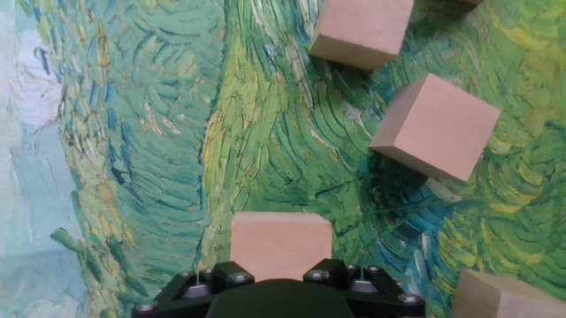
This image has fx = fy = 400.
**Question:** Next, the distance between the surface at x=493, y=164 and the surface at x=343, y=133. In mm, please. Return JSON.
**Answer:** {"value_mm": 135}

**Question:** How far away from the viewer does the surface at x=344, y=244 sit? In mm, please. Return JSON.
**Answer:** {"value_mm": 339}

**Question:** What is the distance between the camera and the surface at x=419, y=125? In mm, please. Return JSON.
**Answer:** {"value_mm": 284}

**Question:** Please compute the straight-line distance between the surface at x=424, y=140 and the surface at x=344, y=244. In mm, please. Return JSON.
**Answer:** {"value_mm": 113}

